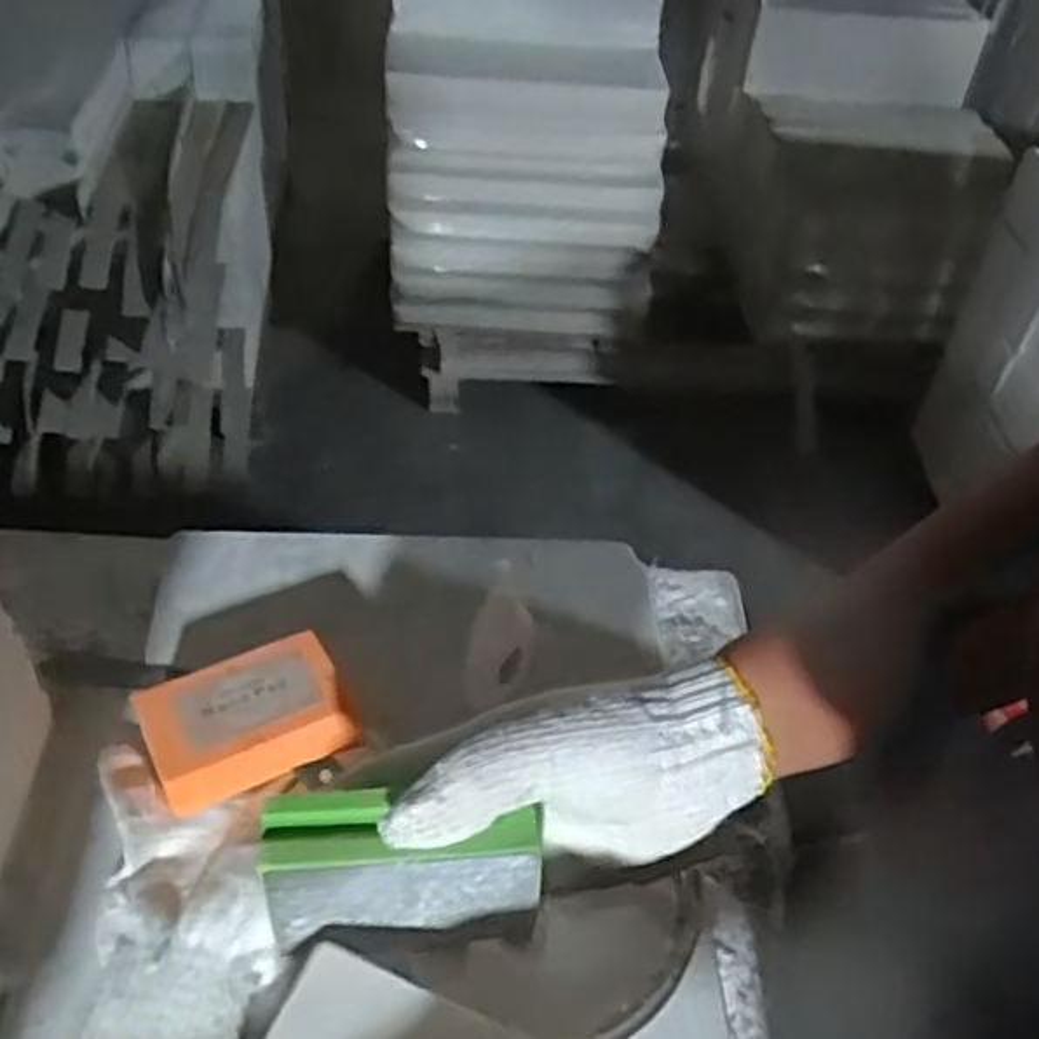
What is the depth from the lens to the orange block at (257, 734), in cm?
48.9
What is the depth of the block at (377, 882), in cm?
34.7
